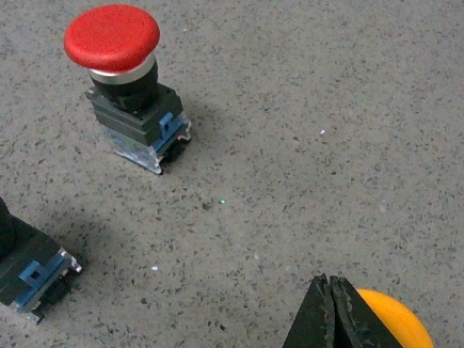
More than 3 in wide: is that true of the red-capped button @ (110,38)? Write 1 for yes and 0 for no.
0
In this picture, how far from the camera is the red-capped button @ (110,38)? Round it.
Roughly 7 in
